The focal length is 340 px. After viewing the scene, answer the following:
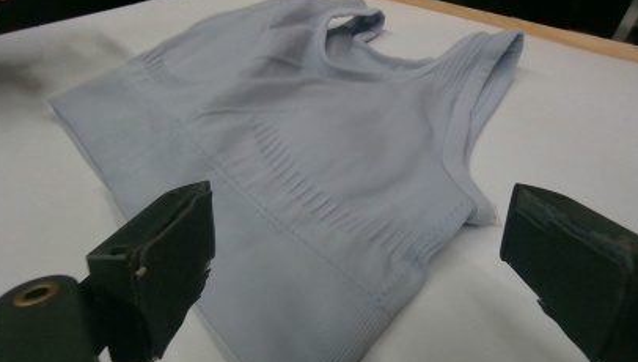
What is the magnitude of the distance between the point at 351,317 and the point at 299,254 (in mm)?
40

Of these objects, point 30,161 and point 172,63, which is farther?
point 172,63

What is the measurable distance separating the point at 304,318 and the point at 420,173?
10.7cm

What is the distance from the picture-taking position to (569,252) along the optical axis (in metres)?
0.07

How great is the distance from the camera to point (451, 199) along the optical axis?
0.18 meters

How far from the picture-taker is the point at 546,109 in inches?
10.33

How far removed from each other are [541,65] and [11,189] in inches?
17.25

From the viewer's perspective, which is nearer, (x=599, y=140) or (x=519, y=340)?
(x=519, y=340)

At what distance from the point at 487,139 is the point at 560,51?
0.19m

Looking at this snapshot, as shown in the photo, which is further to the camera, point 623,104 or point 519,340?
point 623,104

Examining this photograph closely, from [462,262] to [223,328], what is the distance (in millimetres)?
119

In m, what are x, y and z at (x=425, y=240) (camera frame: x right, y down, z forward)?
(0.052, 0.029, 0.168)

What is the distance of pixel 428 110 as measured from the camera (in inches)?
9.85

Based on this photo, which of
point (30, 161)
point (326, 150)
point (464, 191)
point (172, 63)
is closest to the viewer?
point (464, 191)

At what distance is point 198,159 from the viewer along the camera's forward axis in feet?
0.71

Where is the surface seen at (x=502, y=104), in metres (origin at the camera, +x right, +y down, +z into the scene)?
(0.145, -0.060, 0.268)

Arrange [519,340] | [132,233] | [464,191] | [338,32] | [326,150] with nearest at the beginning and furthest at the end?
[132,233] < [519,340] < [464,191] < [326,150] < [338,32]

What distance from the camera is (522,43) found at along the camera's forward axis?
28.4 cm

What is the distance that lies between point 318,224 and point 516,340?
10.3 cm

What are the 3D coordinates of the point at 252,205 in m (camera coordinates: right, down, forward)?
(-0.038, 0.014, 0.194)

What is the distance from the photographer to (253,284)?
0.16 metres

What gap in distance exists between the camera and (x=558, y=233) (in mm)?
73

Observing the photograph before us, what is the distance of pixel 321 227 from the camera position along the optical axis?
18.1cm
